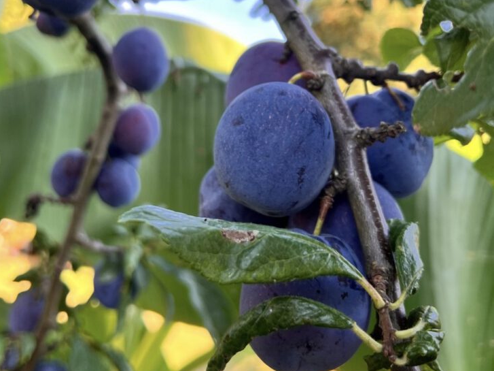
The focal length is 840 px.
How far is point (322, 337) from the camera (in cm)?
21.8
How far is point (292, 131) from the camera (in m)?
0.221
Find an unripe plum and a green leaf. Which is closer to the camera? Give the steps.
Unripe plum: at (312, 339), depth ~ 21.8 cm
Green leaf: at (238, 248), depth ~ 19.2 cm
Compare the depths: 19.2 < 21.8
Closer: green leaf
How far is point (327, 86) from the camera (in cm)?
23.5
